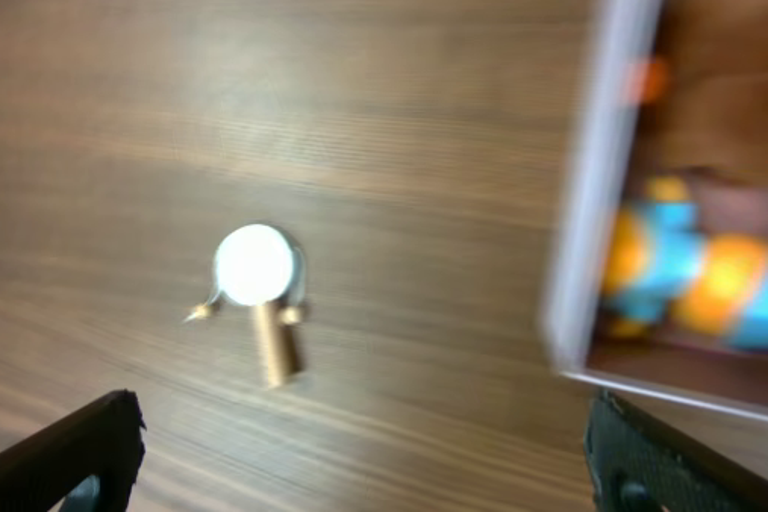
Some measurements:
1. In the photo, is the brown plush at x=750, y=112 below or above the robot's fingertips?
above
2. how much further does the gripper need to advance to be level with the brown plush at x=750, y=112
12.2 cm
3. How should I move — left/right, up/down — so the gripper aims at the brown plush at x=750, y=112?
right: 15.1 cm, up: 3.3 cm
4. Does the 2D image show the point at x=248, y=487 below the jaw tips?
yes
